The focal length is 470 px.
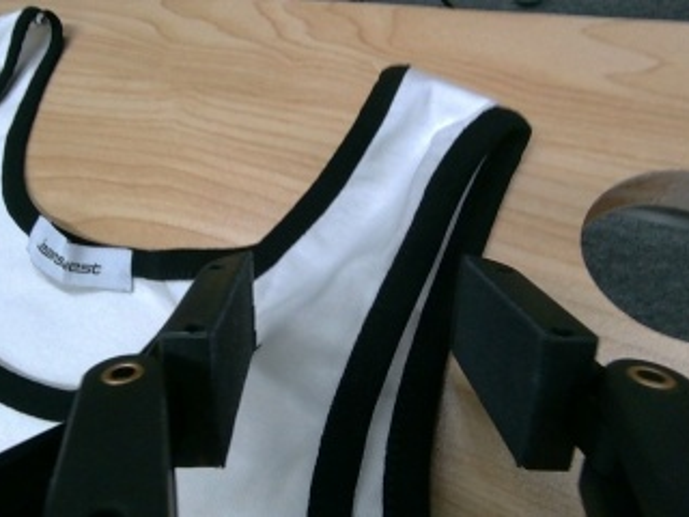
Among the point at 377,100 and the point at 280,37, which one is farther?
the point at 280,37

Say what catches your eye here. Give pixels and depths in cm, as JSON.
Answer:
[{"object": "white neck label", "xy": [80, 259], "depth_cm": 15.2}]

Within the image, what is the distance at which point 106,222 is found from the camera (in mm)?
166

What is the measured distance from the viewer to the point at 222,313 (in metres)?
0.076

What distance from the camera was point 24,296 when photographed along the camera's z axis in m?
0.154

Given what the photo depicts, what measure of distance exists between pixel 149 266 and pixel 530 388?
117 mm

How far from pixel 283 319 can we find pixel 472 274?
5.3 cm

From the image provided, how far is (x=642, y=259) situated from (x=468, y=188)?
0.048 meters

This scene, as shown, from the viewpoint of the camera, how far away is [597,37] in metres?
0.164

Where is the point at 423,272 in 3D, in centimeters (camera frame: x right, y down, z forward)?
(1.9, 0.3, 11.8)

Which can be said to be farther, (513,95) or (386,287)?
(513,95)

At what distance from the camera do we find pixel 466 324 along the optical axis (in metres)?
0.098

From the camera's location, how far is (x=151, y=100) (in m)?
0.195

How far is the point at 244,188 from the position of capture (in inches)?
6.36

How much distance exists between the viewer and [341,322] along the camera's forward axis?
116mm

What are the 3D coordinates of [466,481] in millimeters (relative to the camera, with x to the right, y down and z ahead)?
(27, 51, 108)

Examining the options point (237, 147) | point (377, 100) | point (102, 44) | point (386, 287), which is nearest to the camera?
point (386, 287)

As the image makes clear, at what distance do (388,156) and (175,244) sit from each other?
77 millimetres
